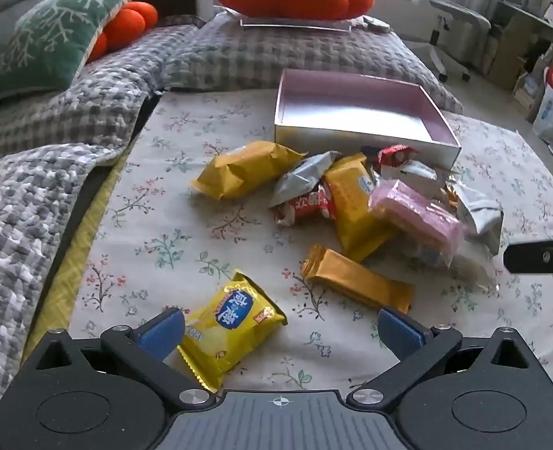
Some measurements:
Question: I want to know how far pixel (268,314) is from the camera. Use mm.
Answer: 221 mm.

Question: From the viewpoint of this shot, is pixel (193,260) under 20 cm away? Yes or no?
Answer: No.

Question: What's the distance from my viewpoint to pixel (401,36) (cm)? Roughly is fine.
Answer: 186 cm.

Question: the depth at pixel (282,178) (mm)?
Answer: 312 mm.

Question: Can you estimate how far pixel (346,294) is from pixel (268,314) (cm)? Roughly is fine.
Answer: 8 cm.

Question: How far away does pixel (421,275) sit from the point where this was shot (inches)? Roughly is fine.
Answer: 10 in.

